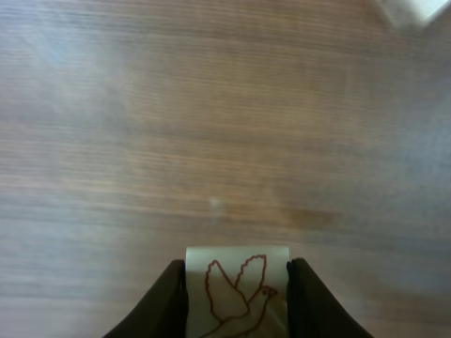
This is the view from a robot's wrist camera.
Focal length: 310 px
Question: How far do the arm's fingertips sit from the bird drawing?
Answer: 1.1 cm

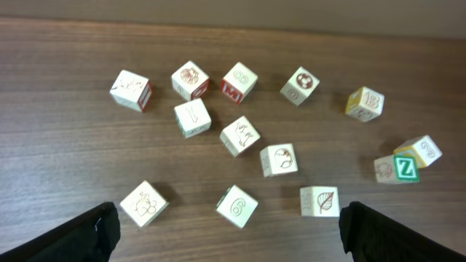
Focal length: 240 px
Question: How far do the arm's fingertips sit from the baseball cube at x=143, y=204?
Answer: 15.4 cm

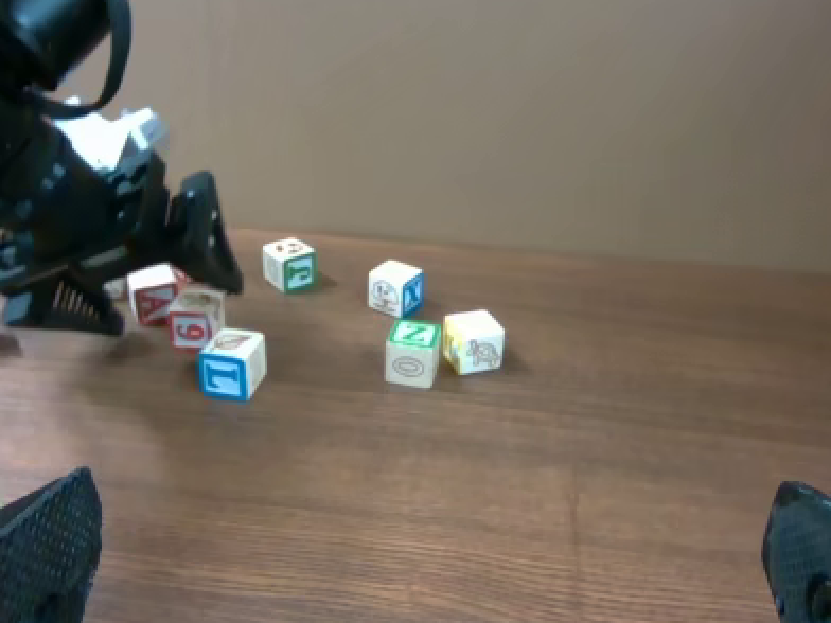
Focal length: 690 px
Question: How far do the arm's fingertips sit from the baseball cube at x=232, y=363?
Answer: 33.2 cm

